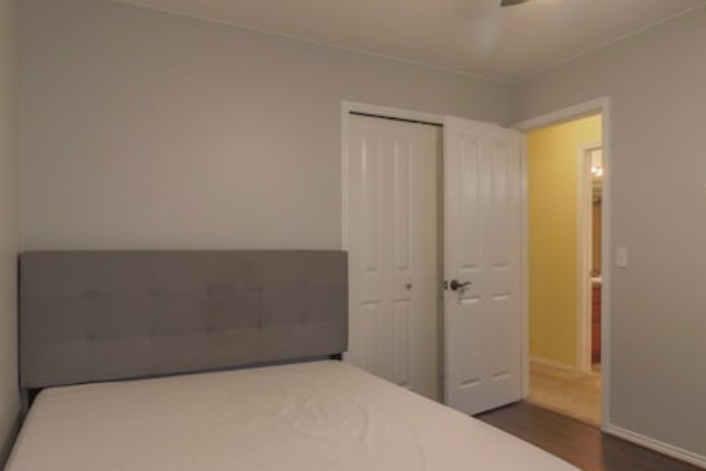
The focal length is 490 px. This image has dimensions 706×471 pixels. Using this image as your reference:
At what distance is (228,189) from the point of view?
2849 mm

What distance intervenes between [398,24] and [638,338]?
2339mm

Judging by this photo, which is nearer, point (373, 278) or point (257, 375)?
point (257, 375)

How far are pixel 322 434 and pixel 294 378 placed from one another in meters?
0.80

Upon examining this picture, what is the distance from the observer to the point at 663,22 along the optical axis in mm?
2654

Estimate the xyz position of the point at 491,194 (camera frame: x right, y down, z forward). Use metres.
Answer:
(1.03, -0.30, 3.54)

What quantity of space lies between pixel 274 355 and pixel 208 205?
913 millimetres

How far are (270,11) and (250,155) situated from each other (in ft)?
2.57

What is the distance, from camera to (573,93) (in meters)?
3.23

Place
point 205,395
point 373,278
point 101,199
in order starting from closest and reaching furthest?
point 205,395 → point 101,199 → point 373,278

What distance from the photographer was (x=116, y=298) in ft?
8.13

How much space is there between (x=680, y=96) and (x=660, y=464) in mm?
2036

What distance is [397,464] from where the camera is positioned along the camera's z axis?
1.38 m

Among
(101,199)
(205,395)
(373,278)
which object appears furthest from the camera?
(373,278)

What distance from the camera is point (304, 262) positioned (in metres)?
2.89

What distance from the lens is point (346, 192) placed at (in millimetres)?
3146

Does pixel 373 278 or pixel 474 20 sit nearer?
pixel 474 20

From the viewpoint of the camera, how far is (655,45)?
106 inches

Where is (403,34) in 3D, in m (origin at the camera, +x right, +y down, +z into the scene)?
(0.31, -1.20, 2.95)

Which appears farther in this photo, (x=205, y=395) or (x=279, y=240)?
(x=279, y=240)

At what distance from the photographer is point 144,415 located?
1940mm

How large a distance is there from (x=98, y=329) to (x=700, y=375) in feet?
10.2

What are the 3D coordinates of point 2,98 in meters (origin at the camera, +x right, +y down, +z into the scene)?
(-1.31, -0.51, 2.01)
